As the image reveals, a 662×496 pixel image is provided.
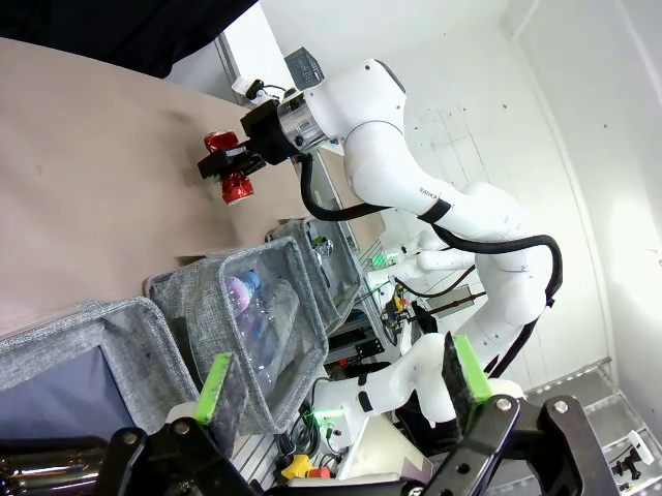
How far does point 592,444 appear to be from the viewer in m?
0.070

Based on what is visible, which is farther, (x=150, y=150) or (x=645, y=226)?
(x=645, y=226)

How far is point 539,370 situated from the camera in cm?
344.5

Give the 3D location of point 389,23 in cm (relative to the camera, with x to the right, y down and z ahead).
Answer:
(47.7, -188.3, 264.3)

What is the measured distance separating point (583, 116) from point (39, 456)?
3.473m

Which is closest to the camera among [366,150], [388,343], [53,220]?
[53,220]

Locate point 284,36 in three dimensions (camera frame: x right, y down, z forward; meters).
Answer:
(-0.346, -1.630, 2.482)

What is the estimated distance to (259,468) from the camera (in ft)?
2.191

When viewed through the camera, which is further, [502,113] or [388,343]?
[502,113]

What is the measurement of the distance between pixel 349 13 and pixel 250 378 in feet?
9.240

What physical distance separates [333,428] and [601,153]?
9.631 ft

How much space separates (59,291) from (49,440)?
0.145 m

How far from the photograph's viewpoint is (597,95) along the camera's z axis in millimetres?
2142

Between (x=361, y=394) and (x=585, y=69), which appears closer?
(x=361, y=394)

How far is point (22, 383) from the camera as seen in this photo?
0.738 feet

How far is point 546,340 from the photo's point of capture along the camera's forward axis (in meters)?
3.371

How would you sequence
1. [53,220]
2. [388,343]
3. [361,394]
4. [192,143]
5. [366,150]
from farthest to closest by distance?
[388,343] → [361,394] → [192,143] → [366,150] → [53,220]

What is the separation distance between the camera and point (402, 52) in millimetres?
3173

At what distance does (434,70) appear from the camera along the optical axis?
3141mm

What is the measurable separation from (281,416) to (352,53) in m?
3.172

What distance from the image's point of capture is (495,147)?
3.166 meters

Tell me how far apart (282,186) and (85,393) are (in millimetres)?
746

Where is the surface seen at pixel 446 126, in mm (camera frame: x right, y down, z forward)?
(1068, -1179, 3237)
